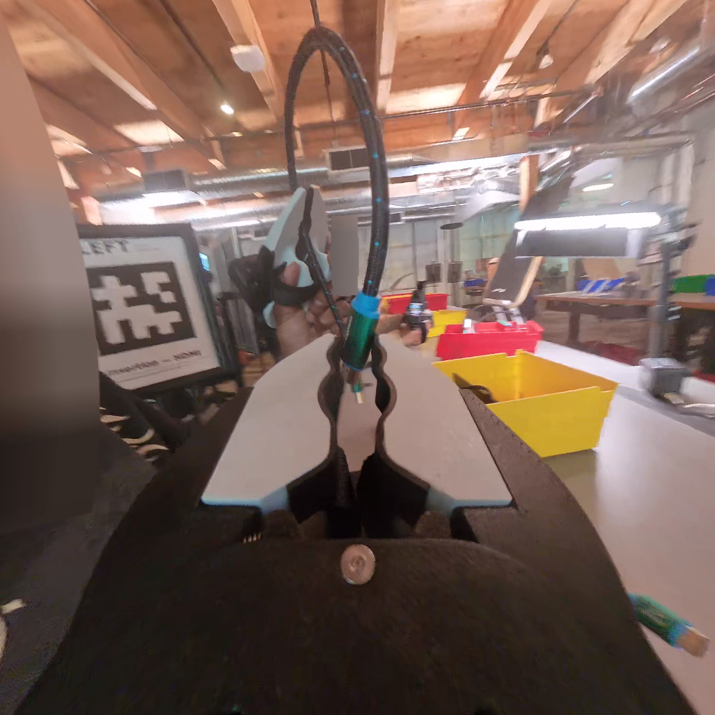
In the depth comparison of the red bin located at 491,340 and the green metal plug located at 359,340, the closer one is the green metal plug.
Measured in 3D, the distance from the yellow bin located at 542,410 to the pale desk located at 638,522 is 14.0 centimetres.
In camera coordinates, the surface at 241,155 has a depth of 460.3 centimetres.
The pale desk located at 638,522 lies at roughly 30.8 centimetres from the camera.
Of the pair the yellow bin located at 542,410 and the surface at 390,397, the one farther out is the yellow bin located at 542,410.
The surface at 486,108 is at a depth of 438.0 centimetres.
